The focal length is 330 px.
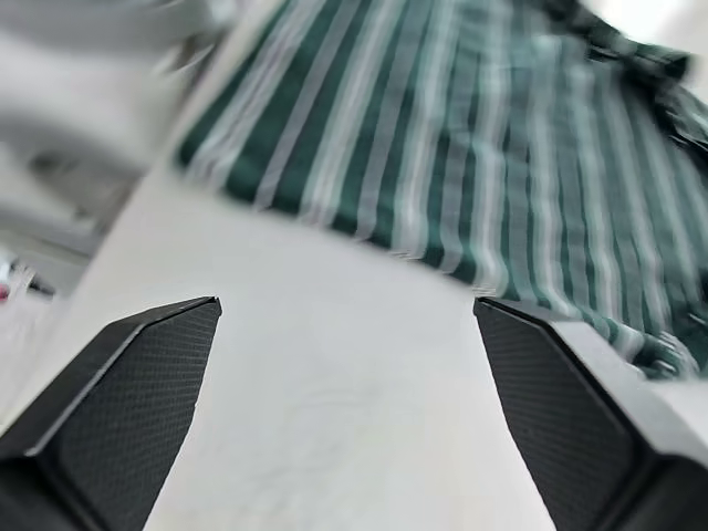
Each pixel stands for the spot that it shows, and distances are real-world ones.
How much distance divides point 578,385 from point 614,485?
0.050 feet

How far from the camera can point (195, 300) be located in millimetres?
91

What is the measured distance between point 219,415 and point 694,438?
119 mm

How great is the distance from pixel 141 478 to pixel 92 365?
0.024 meters

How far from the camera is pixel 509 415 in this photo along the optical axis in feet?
0.273

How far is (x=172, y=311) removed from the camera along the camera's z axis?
7.8 centimetres

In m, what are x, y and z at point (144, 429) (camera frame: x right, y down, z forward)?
(-0.040, 0.028, 0.065)

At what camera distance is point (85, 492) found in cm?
4.9

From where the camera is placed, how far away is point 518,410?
0.079m

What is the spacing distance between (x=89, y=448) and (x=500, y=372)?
8.7cm

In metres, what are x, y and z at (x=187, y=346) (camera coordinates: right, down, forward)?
(-0.040, 0.015, 0.082)

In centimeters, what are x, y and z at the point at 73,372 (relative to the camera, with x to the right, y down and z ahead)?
(-4.8, 1.5, 5.7)

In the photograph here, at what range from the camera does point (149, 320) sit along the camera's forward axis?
7.0 cm

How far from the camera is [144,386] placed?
2.56 inches

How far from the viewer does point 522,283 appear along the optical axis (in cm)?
19.8

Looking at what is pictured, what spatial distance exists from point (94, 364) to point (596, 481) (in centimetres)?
8.7

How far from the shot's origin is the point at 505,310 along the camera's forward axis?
84 mm
